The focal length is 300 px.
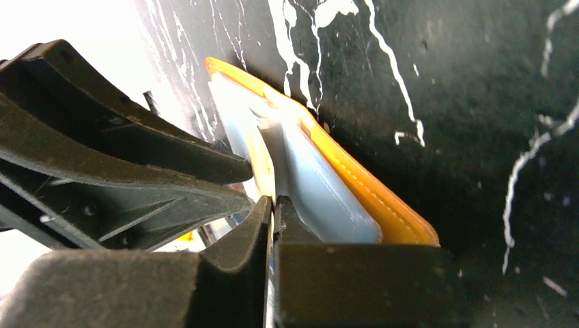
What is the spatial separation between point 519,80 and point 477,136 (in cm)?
1.5

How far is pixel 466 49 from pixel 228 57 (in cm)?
13.6

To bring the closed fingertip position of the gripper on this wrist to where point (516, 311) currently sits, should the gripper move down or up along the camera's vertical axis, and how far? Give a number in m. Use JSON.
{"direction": "down", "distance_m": 0.021}

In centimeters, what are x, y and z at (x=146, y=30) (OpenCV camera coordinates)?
(-16.7, -15.9, 34.2)

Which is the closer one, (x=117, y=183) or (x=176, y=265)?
(x=176, y=265)

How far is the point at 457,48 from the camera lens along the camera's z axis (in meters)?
0.06

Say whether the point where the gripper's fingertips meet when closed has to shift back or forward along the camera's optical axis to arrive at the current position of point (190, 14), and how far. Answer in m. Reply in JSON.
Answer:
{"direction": "forward", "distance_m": 0.043}

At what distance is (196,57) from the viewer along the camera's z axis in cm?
22.0

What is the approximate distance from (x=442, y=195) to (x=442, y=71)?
3.5 centimetres

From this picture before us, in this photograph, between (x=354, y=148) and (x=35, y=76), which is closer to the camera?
(x=354, y=148)

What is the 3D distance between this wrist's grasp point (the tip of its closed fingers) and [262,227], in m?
0.05

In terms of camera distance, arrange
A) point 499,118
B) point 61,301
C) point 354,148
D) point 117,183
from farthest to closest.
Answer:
point 117,183 > point 354,148 > point 499,118 > point 61,301

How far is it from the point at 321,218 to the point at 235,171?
0.283 feet

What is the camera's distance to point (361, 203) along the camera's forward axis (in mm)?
93

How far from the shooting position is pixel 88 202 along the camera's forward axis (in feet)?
0.48

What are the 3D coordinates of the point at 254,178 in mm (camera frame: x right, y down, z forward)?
(-23, 7, 189)

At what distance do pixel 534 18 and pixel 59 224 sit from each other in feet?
0.60

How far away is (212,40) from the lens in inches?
7.02

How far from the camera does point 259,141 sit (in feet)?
0.44

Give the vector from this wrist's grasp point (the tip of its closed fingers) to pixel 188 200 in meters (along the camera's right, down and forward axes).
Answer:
(-0.047, 0.000, 0.009)

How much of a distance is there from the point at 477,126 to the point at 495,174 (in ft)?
0.04

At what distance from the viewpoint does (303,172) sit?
118 millimetres

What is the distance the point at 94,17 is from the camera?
53.9 centimetres

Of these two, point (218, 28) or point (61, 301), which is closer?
point (61, 301)

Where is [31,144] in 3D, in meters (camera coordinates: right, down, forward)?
(-0.102, -0.009, 0.116)

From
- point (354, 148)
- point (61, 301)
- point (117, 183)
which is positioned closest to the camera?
point (61, 301)

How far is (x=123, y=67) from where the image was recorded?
1.980 feet
